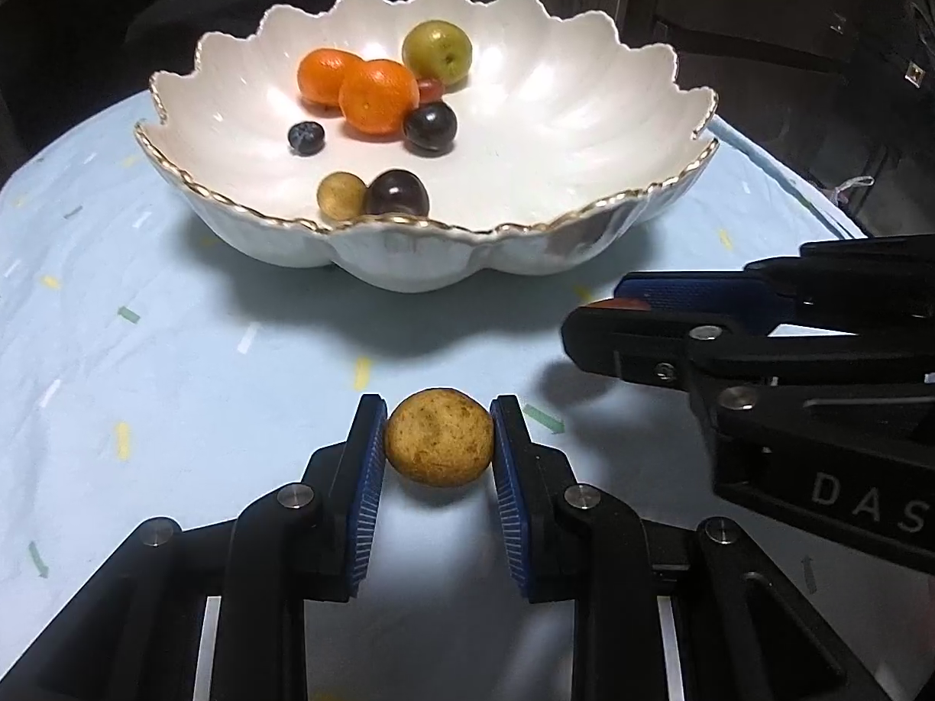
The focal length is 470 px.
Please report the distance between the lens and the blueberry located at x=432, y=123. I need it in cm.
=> approx. 23.6 cm
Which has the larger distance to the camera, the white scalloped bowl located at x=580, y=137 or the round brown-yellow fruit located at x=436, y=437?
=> the white scalloped bowl
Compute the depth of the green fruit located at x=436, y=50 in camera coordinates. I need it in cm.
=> approx. 27.5 cm
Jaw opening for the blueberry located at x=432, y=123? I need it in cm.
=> approx. 2.9 cm
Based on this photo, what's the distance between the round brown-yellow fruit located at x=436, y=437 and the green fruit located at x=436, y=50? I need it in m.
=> approx. 0.254 m
